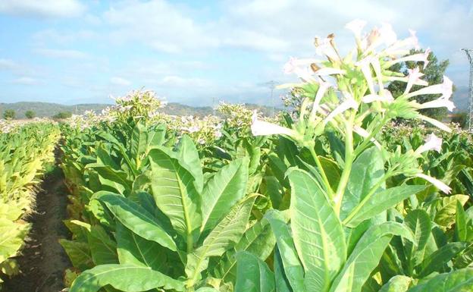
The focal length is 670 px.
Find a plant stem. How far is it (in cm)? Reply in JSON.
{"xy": [347, 163], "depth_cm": 77.3}
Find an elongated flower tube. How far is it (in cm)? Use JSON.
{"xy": [436, 89], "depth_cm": 79.5}
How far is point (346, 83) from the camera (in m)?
0.77
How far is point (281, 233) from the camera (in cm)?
75.2
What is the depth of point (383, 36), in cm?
76.7
